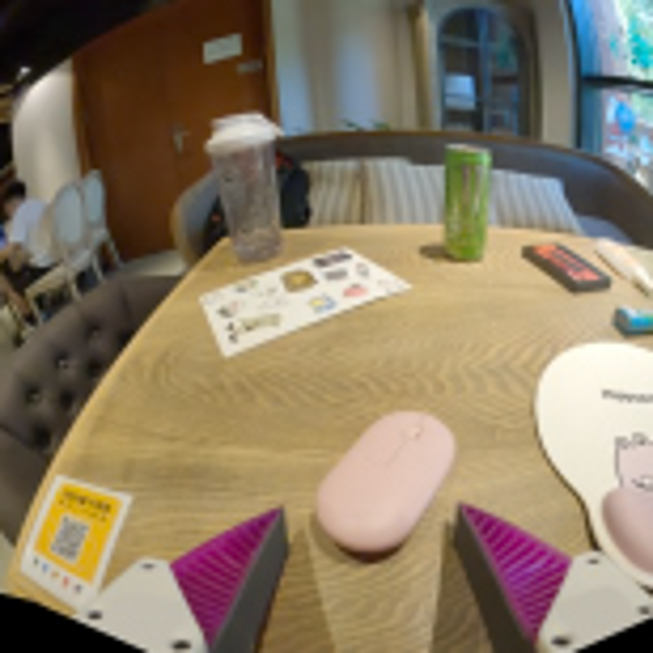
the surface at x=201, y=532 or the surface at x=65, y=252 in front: the surface at x=201, y=532
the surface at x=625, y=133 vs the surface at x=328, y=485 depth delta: 3.9 feet
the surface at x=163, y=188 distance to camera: 9.7 feet
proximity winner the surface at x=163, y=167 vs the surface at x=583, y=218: the surface at x=583, y=218
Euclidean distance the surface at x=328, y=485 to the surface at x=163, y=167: 11.2 feet
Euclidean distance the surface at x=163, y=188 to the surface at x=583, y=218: 10.4 feet
